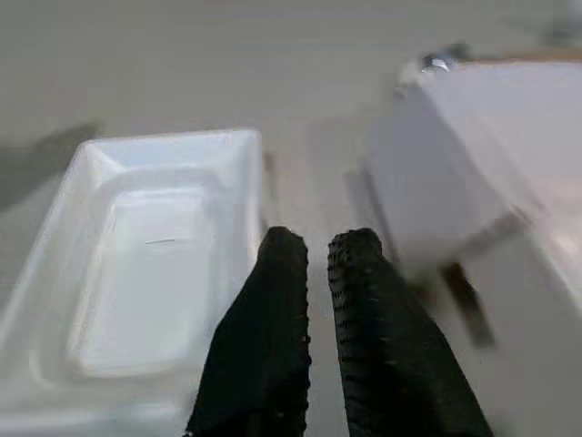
### Which sits further from the lens, the point at (238, 142) or the point at (279, 313)? Answer in a sentence.
The point at (238, 142) is further.

### What's the range from the camera to the point at (232, 157)? Tell me briefly.
Looks like 21.7 centimeters.

### How far is the point at (203, 324) away from the point at (111, 323)? Tell me briefly.
4.5 centimeters

### For my depth test, please say which of the point at (358, 212) and the point at (541, 198) is the farther object. Answer in a sentence.
The point at (358, 212), it's more distant.

### Straight-line distance, the point at (238, 142) to the point at (232, 157)? Tell me briefly.
roughly 1.0 centimeters

### Estimate how far from the lens the point at (203, 324) is. Answer in a sentence.
The point at (203, 324) sits about 17.8 centimeters away.

### What is the true 3D distance from the point at (279, 313) to the point at (358, 212)? Tell me briefly.
14.8 centimeters or so.

### Would you say the point at (111, 323) lies more than 8.5 centimeters from where the camera is? Write 1 for yes and 0 for no.
1

